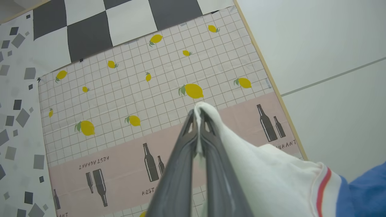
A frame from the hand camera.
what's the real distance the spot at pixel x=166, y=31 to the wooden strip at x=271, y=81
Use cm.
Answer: 62.3 cm
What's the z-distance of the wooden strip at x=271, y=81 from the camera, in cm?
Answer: Looks like 72.4 cm.
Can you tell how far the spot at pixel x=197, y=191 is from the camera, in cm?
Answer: Somewhere near 64.4 cm.
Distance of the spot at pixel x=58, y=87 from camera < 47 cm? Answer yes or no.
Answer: no
